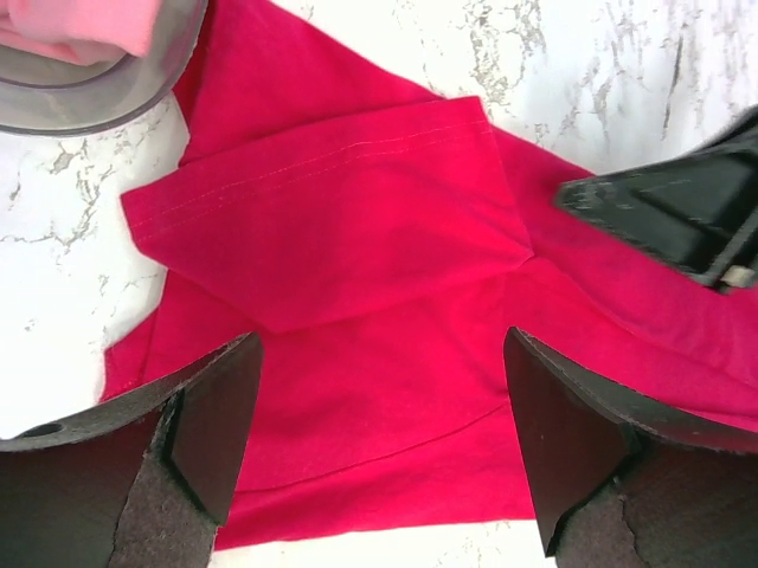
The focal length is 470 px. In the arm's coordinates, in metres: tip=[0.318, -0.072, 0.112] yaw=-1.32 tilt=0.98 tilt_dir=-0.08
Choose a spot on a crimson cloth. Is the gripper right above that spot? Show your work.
Crimson cloth: at (348, 215)
Spot straight below the gripper: (305, 327)
Offset right in the image ≈ 0.023 m
Offset up in the image ≈ 0.056 m
Image right, in the arm's axes = (cos(yaw), sin(yaw)) = (cos(-1.32), sin(-1.32)) = (0.248, -0.969)
Image up, in the arm's axes = (-sin(yaw), cos(yaw)) = (0.969, 0.248)
Move = offset right × image right + offset up × image up = 0.023 × (0.248, -0.969) + 0.056 × (0.969, 0.248) = (0.060, -0.008) m
Goal = tip + move = (0.318, -0.072) + (0.060, -0.008) = (0.378, -0.080) m
Distance to move = √(0.060² + (-0.008)²) = 0.061 m
Lined up (within 0.02 m)? 0.061 ≥ 0.02, so no
